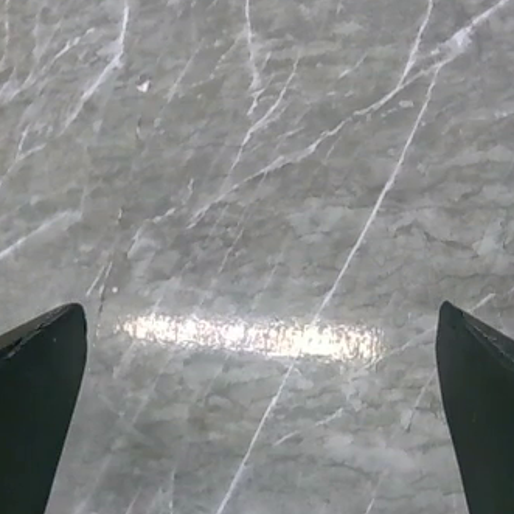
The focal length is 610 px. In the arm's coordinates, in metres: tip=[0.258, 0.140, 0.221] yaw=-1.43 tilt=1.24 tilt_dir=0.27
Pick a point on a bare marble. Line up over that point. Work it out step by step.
Bare marble: pixel (258, 118)
Where the gripper would land: (407, 400)
Gap right in the image ≈ -0.090 m
Gap up in the image ≈ 0.192 m
Image right, in the arm's axes = (cos(yaw), sin(yaw)) = (cos(-1.43), sin(-1.43)) = (0.140, -0.990)
Image up, in the arm's axes = (-sin(yaw), cos(yaw)) = (0.990, 0.140)
Move = gap right × image right + gap up × image up = -0.090 × (0.140, -0.990) + 0.192 × (0.990, 0.140) = (0.177, 0.116) m
Target = tip + move = (0.258, 0.140) + (0.177, 0.116) = (0.435, 0.256) m
Length of the move = √(0.177² + 0.116²) = 0.212 m
Lined up before the move (within 0.02 m)? 0.212 ≥ 0.02, so no
